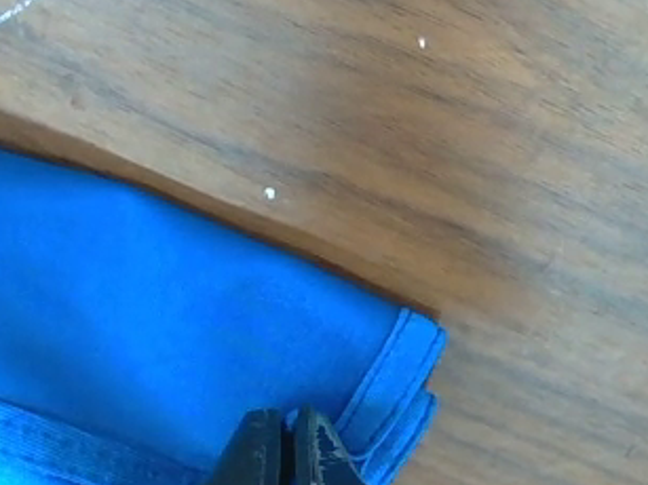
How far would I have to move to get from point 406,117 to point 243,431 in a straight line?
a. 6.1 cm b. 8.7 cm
a
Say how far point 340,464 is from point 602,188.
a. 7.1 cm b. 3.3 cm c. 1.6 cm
a
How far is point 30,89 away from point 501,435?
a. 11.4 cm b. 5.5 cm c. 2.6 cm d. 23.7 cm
a
